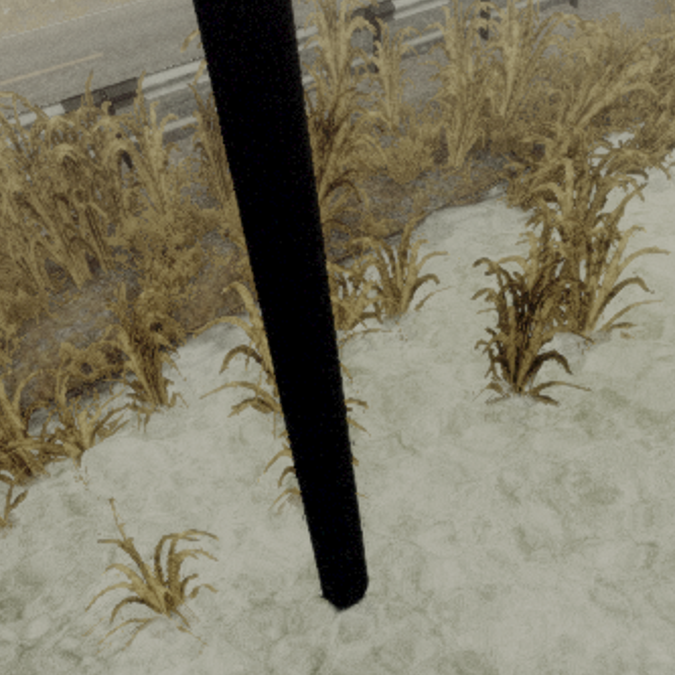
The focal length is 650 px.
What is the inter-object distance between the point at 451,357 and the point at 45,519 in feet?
11.8

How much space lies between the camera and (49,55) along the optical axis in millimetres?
11160

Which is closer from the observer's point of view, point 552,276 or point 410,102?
point 552,276

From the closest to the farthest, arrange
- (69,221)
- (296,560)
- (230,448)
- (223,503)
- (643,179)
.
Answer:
1. (296,560)
2. (223,503)
3. (230,448)
4. (69,221)
5. (643,179)

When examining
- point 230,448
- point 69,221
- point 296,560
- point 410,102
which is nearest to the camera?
point 296,560

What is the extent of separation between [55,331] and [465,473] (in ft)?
12.2

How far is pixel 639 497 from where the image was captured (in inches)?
188

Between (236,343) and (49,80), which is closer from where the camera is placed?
(236,343)

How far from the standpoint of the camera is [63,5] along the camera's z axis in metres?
15.2

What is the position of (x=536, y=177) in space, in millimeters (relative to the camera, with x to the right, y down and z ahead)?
(1977, -1620, 6474)

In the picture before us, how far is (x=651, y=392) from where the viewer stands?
5496mm

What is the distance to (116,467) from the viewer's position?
525 cm

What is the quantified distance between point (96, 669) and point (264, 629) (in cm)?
107

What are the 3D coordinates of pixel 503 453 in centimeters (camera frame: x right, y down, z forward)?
(128, 88, 513)

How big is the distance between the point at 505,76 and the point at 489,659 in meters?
5.69

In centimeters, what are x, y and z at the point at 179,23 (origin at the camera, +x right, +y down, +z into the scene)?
(-299, -594, 1179)

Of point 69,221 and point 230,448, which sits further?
point 69,221

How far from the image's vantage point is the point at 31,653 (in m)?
4.23

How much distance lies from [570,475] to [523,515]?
1.72 ft

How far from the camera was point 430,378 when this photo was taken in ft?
19.0

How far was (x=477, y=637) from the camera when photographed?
4132mm

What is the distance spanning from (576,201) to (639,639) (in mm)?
3509

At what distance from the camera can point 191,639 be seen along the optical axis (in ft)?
13.9
